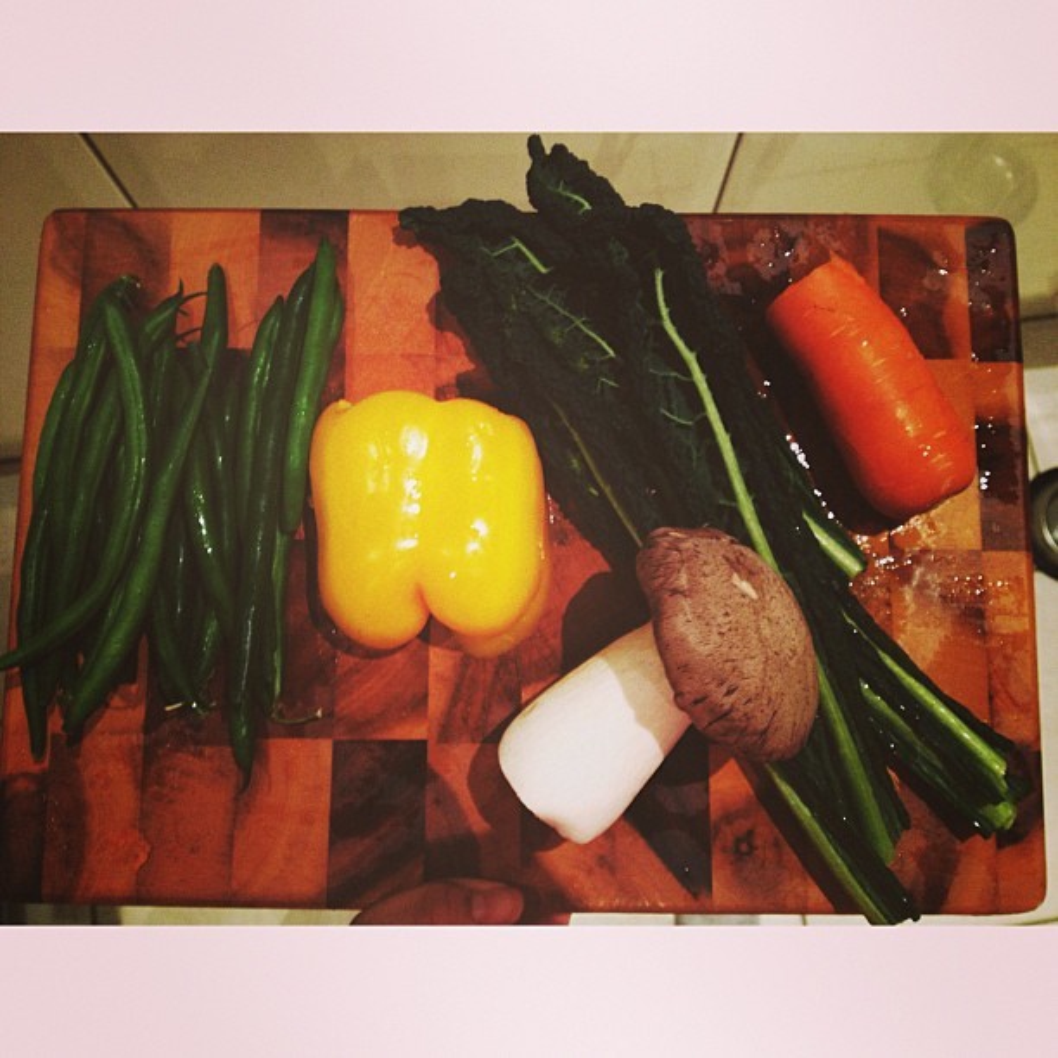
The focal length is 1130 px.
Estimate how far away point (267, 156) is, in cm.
44.1
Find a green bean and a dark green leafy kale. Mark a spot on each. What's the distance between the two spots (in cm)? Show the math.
Green bean: at (265, 529), depth ≈ 38.8 cm
Dark green leafy kale: at (692, 462), depth ≈ 37.8 cm
Gap across the image ≈ 14.7 cm
Depth gap = 38.8 - 37.8 = 1.0 cm
Total distance = √(gap across the image² + depth gap²) = √(14.7² + 1.0²) = 14.7 cm
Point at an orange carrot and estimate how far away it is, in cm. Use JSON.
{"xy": [873, 393], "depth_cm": 38.8}
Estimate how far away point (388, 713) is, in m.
0.394
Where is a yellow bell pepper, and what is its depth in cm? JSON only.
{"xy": [427, 521], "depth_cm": 37.6}
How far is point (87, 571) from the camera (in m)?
0.392
